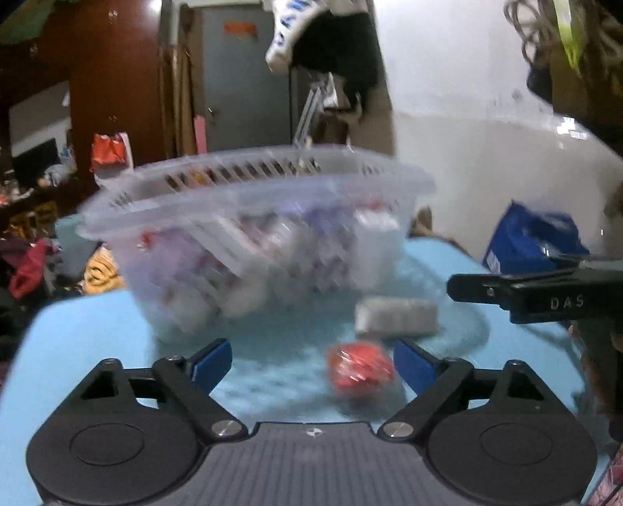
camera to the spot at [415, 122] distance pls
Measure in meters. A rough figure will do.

0.91 meters

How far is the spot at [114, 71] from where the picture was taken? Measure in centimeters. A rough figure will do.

134 centimeters

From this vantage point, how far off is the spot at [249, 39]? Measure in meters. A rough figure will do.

1.80 meters

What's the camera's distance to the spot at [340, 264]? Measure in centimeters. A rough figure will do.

24 centimeters

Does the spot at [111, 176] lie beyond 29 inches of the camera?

Yes

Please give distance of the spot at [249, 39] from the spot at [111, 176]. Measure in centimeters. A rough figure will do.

160 centimeters

